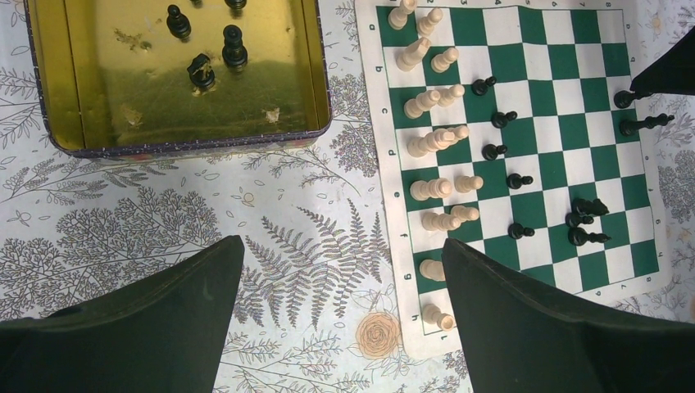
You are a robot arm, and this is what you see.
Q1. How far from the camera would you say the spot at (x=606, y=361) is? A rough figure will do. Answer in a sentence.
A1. The spot at (x=606, y=361) lies at roughly 6 centimeters from the camera.

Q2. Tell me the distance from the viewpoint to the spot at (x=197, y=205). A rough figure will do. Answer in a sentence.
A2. From the lens, the spot at (x=197, y=205) is about 27 centimeters away.

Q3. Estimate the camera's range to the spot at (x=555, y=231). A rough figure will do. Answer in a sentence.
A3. The distance from the camera to the spot at (x=555, y=231) is 35 centimeters.

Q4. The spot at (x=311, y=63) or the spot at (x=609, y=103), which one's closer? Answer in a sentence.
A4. Checking the spot at (x=609, y=103) against the spot at (x=311, y=63), the one with less depth is the spot at (x=311, y=63).

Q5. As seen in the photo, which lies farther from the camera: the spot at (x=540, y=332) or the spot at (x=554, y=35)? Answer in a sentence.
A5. In this photo, of the spot at (x=540, y=332) and the spot at (x=554, y=35), the more distant one is the spot at (x=554, y=35).

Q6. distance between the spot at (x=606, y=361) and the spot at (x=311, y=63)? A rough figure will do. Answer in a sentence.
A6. The distance from the spot at (x=606, y=361) to the spot at (x=311, y=63) is 27 centimeters.

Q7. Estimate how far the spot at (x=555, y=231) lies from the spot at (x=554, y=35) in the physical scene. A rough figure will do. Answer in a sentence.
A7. The real-world distance between the spot at (x=554, y=35) and the spot at (x=555, y=231) is approximately 20 centimeters.

